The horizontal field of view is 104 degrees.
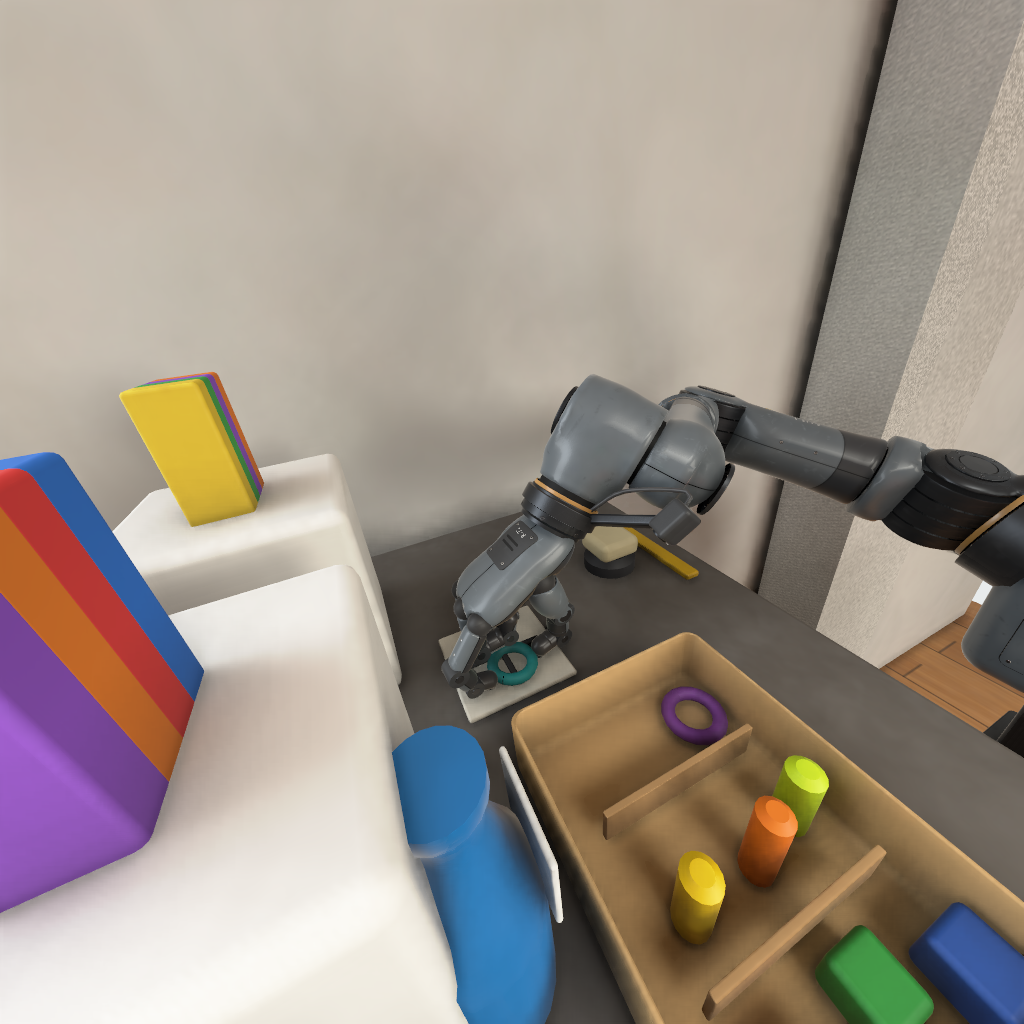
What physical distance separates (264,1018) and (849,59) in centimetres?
108.2

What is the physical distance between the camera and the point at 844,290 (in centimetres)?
71.5

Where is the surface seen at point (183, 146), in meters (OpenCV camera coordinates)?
(-0.297, -0.331, 0.362)

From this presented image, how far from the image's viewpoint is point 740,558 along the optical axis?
100.2 centimetres

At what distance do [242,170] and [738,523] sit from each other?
102.9cm

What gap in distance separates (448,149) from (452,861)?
1.972ft

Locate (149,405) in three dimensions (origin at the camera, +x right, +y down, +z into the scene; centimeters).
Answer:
(-21.6, -6.3, 23.8)

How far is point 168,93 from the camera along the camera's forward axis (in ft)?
1.14

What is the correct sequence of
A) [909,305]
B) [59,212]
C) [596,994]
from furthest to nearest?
[909,305] > [59,212] > [596,994]

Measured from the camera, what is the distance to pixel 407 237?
458 mm

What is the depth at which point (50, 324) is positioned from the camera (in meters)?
0.37

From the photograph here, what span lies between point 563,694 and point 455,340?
44.1 centimetres

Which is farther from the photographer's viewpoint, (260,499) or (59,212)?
(59,212)

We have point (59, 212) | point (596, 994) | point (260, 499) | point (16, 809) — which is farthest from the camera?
point (59, 212)

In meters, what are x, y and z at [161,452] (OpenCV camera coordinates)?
(-0.219, -0.037, 0.249)

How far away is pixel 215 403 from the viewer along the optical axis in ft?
0.88

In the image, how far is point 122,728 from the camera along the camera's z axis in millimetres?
106

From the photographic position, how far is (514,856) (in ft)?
0.47

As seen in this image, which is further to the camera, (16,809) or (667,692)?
(667,692)

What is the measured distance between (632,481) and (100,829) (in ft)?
0.97

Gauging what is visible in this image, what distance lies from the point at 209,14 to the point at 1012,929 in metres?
0.78

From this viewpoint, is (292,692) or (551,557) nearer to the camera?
(292,692)

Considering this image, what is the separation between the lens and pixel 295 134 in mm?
388
